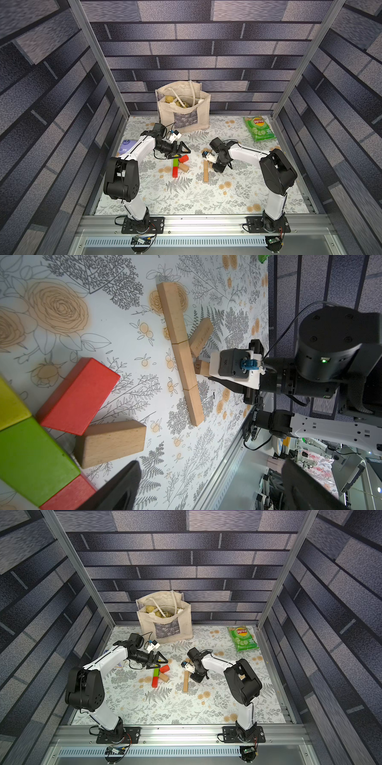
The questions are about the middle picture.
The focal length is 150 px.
Operator: Determine the lateral and vertical displacement of the end effector required to align it with the red block at 77,394 in the end effector's frame. (in inches)
Robot: left: 4.3 in and up: 1.0 in
Operator: If the gripper moves 3.6 in in the direction it points, is it still short of the red block at 77,394, or not?
Robot: nope
